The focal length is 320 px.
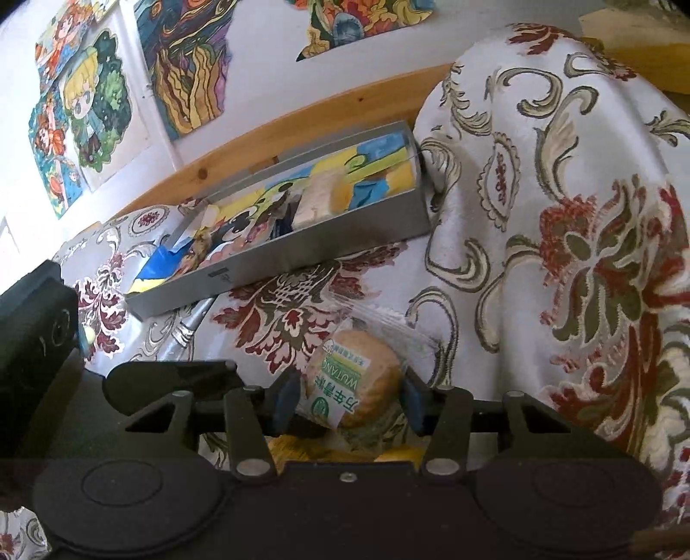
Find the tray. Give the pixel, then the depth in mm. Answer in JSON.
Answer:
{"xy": [302, 250], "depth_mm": 246}

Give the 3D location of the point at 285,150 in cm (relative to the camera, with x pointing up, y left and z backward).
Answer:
(21.9, 9.6, -44.2)

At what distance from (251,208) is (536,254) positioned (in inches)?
15.80

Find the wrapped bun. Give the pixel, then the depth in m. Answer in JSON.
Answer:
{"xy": [358, 387], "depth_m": 0.123}

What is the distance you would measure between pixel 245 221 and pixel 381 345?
1.128ft

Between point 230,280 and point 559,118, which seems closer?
point 559,118

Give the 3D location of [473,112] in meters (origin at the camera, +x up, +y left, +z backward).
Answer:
(0.165, -0.111, -0.239)

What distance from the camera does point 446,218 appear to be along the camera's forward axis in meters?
0.208

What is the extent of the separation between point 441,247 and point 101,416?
0.706ft

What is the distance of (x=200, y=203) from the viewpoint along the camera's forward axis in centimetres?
48.5

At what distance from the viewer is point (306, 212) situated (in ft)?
0.868

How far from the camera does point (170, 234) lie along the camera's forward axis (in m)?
0.419

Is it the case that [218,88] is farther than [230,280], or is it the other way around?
[218,88]

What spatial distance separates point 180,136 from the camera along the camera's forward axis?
500 mm

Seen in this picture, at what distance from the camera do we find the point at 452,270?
0.187 meters

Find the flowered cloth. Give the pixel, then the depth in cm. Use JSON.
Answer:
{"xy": [560, 215], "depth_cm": 11.8}

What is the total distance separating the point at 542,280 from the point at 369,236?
13.6 cm

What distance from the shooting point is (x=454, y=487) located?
5.0cm

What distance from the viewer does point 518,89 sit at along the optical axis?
0.165m

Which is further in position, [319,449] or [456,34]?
[456,34]
